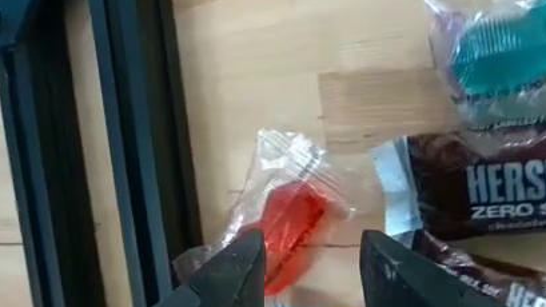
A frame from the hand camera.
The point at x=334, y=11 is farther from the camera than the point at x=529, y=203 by 1.3 inches.
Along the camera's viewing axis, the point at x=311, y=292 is 5.6 inches out.
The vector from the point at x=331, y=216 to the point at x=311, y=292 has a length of 1.1 inches.
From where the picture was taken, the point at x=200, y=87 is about 6.2 inches away.
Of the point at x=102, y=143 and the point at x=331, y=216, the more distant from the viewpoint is the point at x=102, y=143.
